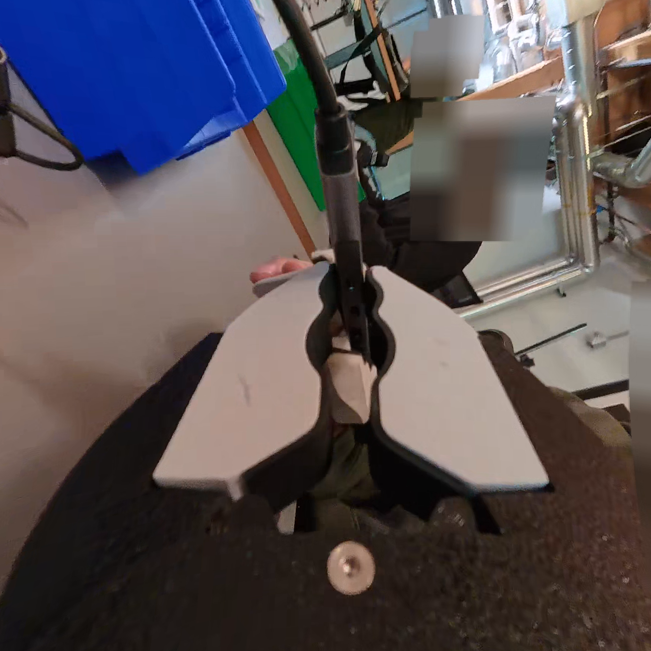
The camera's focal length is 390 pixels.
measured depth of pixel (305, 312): 10 centimetres
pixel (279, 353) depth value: 9 centimetres
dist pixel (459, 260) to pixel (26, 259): 111 centimetres
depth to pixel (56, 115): 21 centimetres
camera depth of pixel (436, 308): 10 centimetres
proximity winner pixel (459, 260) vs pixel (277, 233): Pixel (277, 233)
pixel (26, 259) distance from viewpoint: 18 centimetres
